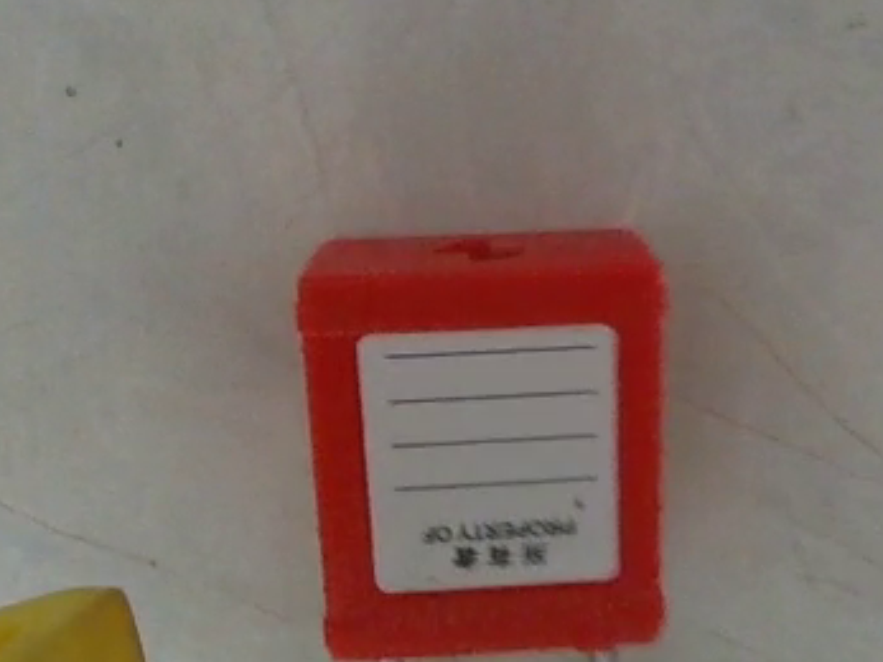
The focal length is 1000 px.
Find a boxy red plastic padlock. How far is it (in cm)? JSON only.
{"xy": [487, 367], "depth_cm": 10.6}
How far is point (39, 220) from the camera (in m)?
0.119
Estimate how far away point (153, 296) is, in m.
0.122
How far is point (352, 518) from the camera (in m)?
0.109
